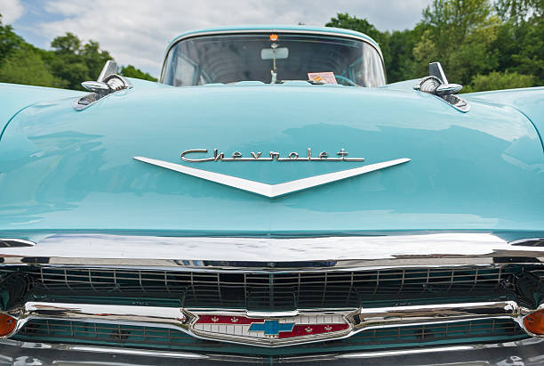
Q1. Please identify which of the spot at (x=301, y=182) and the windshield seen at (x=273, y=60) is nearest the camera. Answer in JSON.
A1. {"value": "spot at (x=301, y=182)"}

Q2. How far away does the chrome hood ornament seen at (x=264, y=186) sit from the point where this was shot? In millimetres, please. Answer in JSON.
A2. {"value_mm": 1325}

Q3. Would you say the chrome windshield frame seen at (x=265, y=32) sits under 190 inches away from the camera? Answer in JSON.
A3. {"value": true}

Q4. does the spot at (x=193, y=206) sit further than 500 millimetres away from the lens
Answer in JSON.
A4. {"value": true}

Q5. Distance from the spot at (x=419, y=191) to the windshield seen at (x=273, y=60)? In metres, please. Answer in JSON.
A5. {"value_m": 1.391}

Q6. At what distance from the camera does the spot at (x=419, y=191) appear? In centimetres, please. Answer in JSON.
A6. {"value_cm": 135.3}

